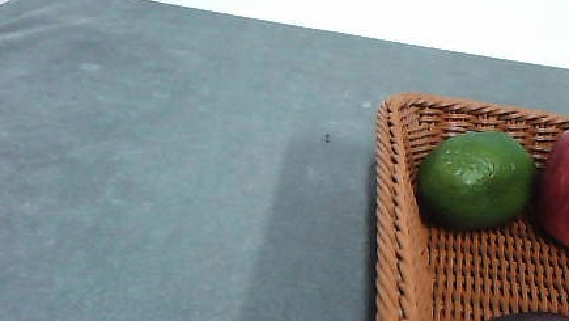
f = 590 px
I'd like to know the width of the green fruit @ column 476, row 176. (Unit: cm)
7.0 cm

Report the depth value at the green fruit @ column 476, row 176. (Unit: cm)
33.3 cm

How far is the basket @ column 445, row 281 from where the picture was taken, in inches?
12.6 in

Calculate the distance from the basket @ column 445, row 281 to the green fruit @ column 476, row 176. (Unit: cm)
6.2 cm

